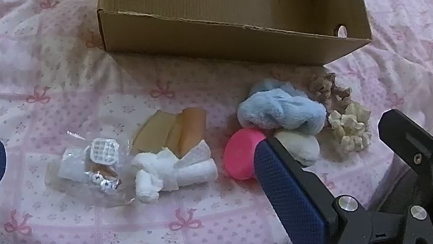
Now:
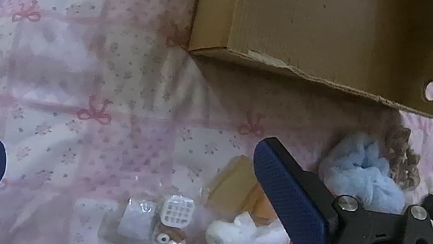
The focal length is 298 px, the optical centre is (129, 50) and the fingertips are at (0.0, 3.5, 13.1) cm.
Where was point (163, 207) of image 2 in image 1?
[91, 147]
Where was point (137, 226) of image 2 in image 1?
[74, 169]
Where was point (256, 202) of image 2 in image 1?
[176, 143]
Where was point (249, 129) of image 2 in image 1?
[160, 92]
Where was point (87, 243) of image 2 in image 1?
[36, 190]
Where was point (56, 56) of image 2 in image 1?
[8, 61]
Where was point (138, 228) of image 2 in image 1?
[75, 170]
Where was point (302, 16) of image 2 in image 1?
[194, 9]
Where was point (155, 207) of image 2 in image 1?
[85, 150]
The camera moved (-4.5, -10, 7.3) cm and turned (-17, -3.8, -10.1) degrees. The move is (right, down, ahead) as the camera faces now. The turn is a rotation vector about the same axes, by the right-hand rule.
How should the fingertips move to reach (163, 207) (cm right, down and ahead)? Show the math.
Same point in image 1: (91, 147)
Lens distortion: too large to triangulate
Estimated depth ≈ 17.7 cm
Right of the camera ≈ 2.3 cm
Down from the camera ≈ 10.4 cm
Offset = (right, down, depth) − fingertips = (2.3, 10.4, 17.7) − (0.0, 3.5, 13.1) = (2.3, 6.9, 4.6) cm
Between the fingers? no
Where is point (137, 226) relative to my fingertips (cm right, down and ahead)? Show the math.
Same point in image 1: (74, 169)
Lens distortion: too large to triangulate
Estimated depth ≈ 17.8 cm
Right of the camera ≈ 0.6 cm
Down from the camera ≈ 12.0 cm
Offset = (right, down, depth) − fingertips = (0.6, 12.0, 17.8) − (0.0, 3.5, 13.1) = (0.6, 8.5, 4.7) cm
Between the fingers? no
